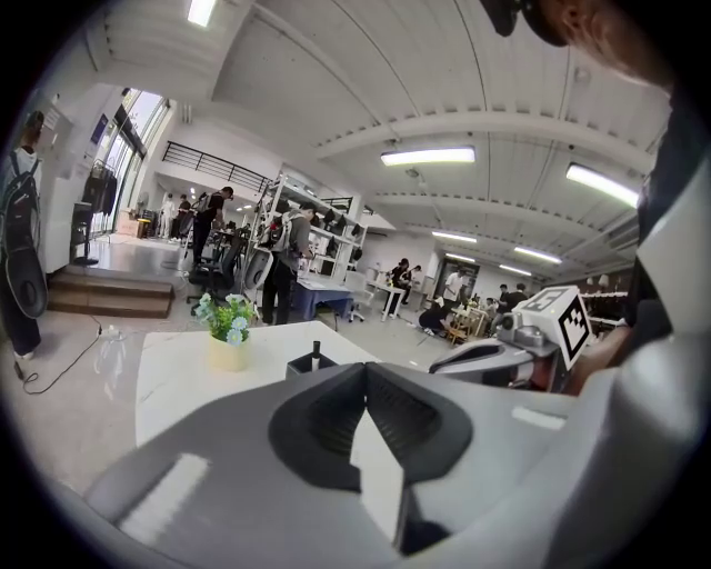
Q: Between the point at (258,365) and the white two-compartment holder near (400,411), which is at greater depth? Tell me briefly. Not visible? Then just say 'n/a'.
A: n/a
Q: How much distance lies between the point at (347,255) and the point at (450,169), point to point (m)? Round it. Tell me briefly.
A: Roughly 2.7 m in a straight line.
